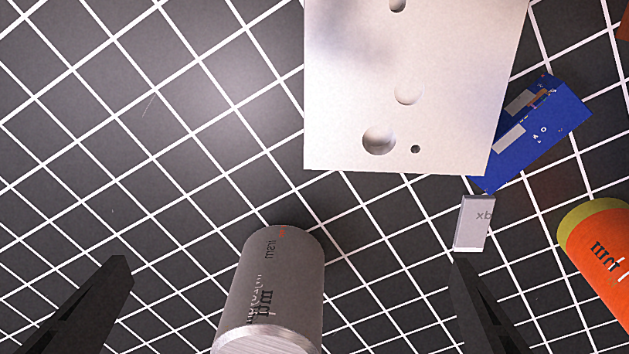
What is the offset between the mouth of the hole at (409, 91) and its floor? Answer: around 0.3 cm
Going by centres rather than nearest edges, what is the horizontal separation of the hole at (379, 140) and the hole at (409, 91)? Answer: around 3.4 cm
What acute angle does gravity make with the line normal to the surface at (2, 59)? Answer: around 0°
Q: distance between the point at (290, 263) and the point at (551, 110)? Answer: around 20.9 cm
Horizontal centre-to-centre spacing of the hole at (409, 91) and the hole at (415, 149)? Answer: around 3.7 cm
